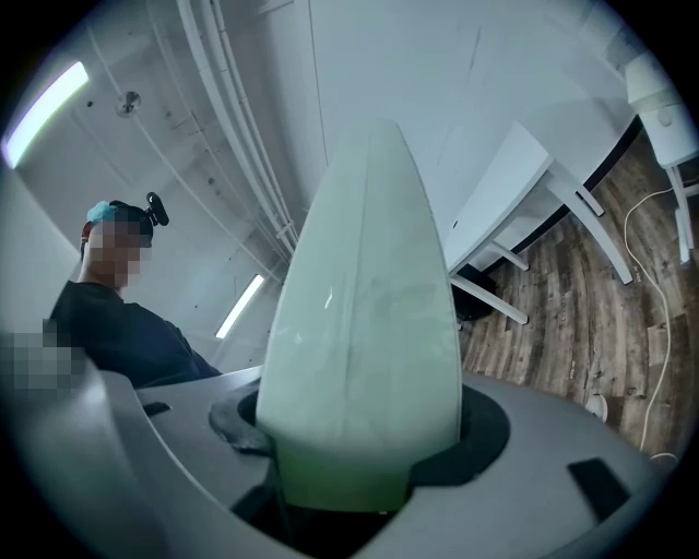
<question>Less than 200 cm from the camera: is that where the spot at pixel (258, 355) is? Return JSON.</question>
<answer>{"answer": false}</answer>
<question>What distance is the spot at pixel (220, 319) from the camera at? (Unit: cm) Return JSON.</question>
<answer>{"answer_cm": 273.1}</answer>
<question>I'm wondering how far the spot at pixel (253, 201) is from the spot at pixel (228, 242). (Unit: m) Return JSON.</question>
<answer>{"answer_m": 0.823}</answer>
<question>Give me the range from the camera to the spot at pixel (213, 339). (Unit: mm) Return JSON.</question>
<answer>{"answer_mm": 2664}</answer>
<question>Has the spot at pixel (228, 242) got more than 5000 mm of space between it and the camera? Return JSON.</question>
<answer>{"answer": false}</answer>
